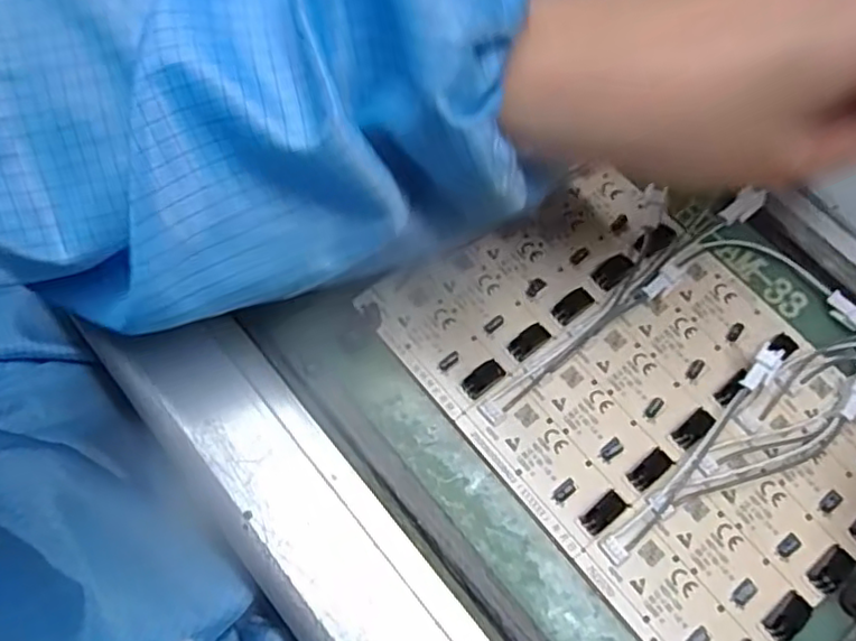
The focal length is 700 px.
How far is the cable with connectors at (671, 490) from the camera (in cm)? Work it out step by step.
Edges: (780, 348), (608, 557)
Physical span ≈ 9.9 cm
Span in pixels = √((780 − 608)² + (557 − 348)²) = 271 px
Distance from the camera = focal length × physical span / span in pixels = 700 × 9.9 / 271 = 25.6 cm
